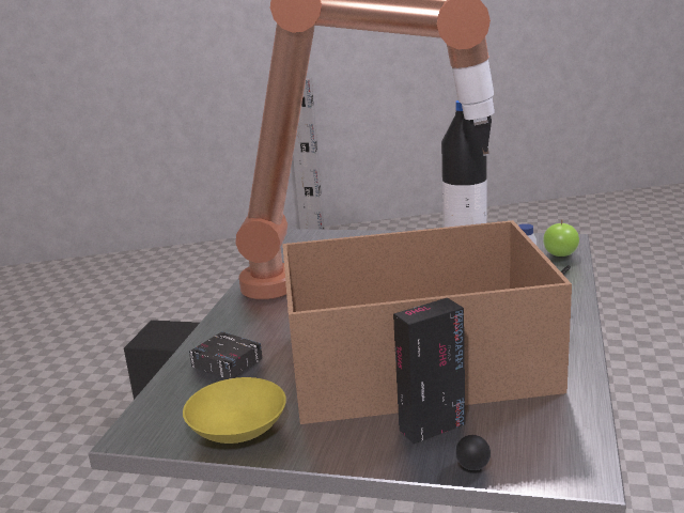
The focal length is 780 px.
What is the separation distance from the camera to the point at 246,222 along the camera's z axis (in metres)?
1.424

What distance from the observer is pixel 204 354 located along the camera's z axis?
122.7cm

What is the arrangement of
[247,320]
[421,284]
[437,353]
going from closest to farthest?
[437,353], [421,284], [247,320]

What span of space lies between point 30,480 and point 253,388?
1.708 meters

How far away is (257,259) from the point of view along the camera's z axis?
1443 mm

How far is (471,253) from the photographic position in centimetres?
129.1

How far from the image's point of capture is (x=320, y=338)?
1.035 meters

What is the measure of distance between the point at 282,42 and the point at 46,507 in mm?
1743

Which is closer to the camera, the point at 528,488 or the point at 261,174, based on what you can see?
the point at 528,488

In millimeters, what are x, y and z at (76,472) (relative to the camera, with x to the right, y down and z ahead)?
(-857, 699, 2520)

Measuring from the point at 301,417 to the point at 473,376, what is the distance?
0.245 m

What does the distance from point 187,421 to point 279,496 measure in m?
1.395

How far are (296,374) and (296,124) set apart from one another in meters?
0.507

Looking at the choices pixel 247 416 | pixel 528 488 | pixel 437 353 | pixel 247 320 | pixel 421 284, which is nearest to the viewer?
pixel 528 488

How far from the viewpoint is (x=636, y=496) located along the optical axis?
7.328 feet

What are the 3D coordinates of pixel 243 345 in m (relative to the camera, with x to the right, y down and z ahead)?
(-0.158, 0.142, 1.244)

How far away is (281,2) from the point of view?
4.145ft

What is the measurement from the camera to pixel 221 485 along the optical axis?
2408mm

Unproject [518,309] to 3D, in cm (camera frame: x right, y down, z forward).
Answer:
(23.8, 7.1, 104.9)

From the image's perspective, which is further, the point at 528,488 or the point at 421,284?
the point at 421,284

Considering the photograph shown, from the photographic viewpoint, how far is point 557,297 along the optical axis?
1048mm

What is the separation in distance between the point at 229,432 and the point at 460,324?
0.350 metres
